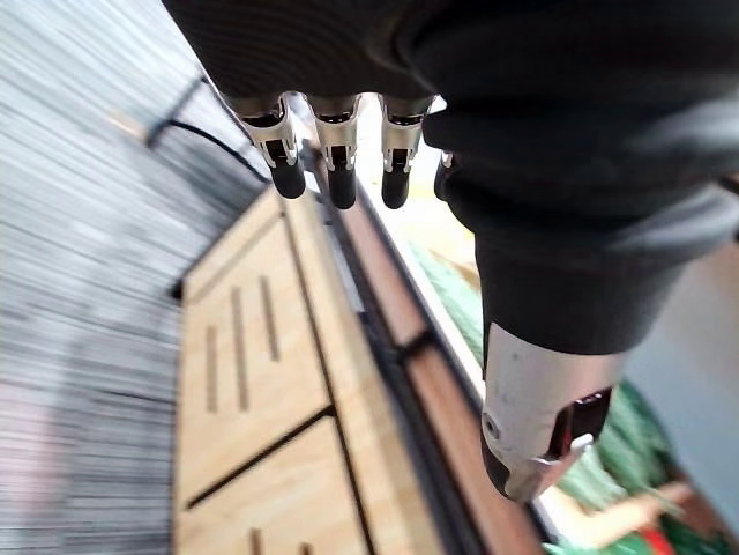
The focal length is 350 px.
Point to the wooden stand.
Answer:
(255,347)

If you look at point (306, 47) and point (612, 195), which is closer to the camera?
point (612, 195)

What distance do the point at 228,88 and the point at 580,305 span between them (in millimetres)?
105

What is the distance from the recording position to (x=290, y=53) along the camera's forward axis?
7.8 cm

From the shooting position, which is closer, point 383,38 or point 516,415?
point 383,38

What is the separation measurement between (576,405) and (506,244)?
0.153ft

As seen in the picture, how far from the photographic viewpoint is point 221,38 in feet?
0.26

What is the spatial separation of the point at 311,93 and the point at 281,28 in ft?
0.06

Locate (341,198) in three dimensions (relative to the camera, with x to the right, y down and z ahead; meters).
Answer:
(-0.022, -0.051, 0.199)

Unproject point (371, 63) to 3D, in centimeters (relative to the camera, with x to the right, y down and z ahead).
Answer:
(-0.2, -5.0, 7.7)

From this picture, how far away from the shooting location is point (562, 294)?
0.217 ft

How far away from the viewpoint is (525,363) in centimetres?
8.3

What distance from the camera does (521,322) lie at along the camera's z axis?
7.8 cm

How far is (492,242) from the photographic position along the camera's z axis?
68 millimetres

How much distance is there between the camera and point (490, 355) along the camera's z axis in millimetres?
95

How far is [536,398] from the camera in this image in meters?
0.09

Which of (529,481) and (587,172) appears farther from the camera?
(529,481)

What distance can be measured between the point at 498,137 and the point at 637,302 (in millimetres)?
41
